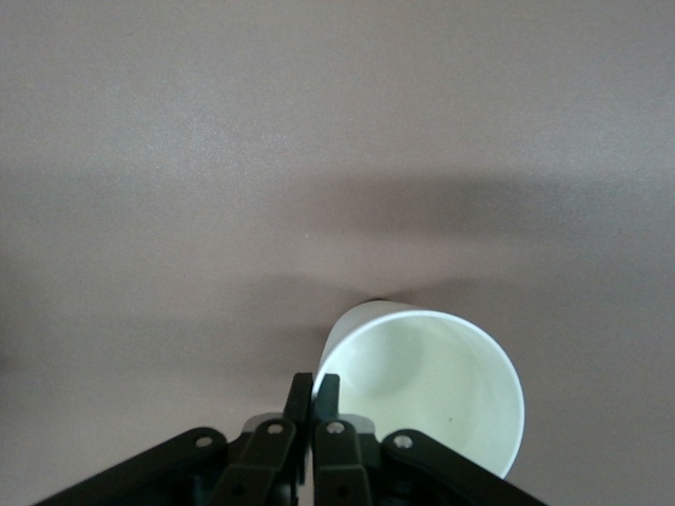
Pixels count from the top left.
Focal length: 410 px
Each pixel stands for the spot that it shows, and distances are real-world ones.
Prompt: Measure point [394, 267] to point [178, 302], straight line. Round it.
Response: 12 cm.

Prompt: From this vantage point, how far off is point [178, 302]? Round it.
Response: 22 cm.

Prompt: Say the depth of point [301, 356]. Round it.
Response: 23 cm.

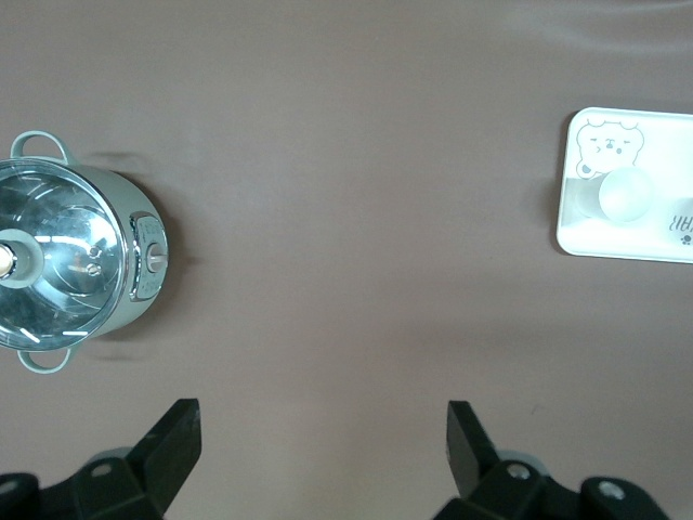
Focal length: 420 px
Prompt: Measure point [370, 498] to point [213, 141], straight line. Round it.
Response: 62 cm.

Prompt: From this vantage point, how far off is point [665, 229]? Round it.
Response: 65 cm.

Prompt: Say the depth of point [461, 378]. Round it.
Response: 67 cm.

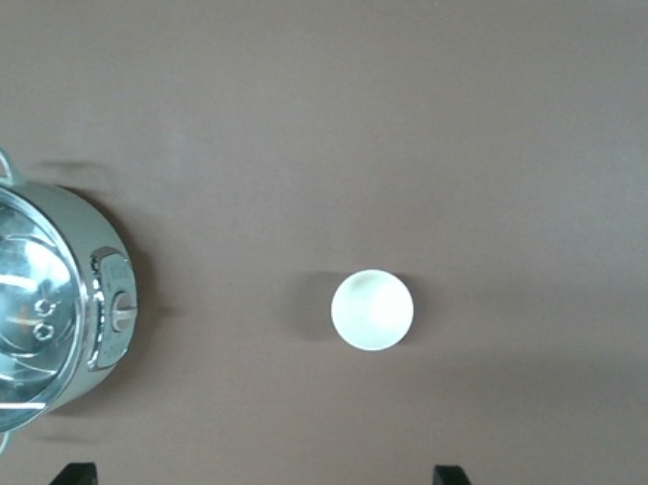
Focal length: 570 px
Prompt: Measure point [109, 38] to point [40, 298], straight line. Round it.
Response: 29 cm.

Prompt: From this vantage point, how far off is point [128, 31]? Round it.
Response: 63 cm.

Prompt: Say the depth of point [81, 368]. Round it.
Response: 52 cm.

